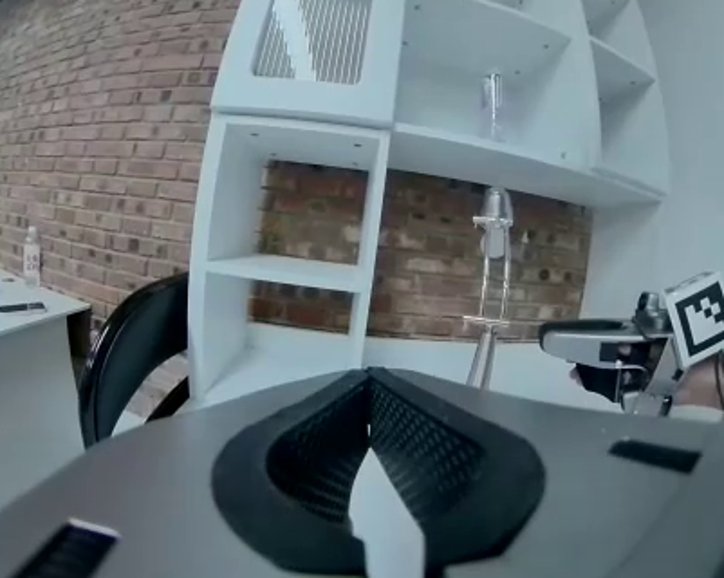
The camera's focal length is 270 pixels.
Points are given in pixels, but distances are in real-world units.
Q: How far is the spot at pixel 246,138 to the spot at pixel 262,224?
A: 11.2 inches
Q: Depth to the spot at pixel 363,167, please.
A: 22.1 inches
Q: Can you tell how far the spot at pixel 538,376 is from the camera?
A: 26.9 inches
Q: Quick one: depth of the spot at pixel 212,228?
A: 15.5 inches
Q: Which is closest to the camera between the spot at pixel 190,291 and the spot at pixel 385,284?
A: the spot at pixel 190,291
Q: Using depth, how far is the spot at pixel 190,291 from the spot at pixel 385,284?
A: 18.6 inches
